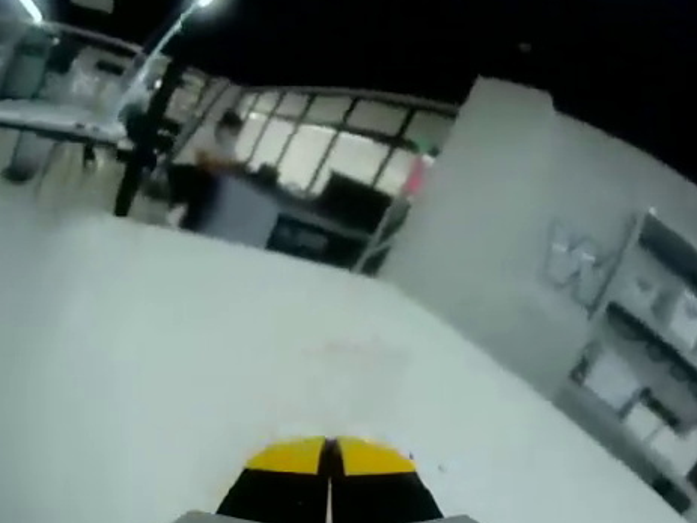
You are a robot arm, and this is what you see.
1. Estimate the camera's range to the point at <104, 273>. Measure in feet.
0.9ft
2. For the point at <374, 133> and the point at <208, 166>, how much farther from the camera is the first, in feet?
4.9ft
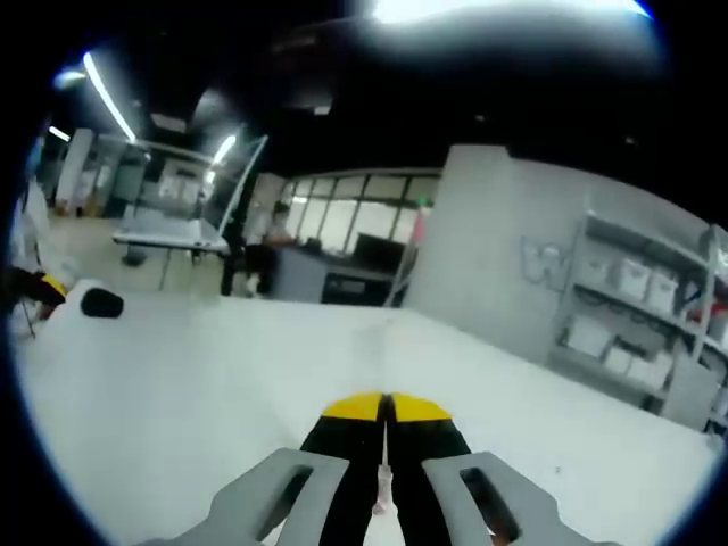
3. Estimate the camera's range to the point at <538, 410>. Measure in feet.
1.3ft
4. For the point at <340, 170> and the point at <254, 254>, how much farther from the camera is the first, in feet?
6.9ft
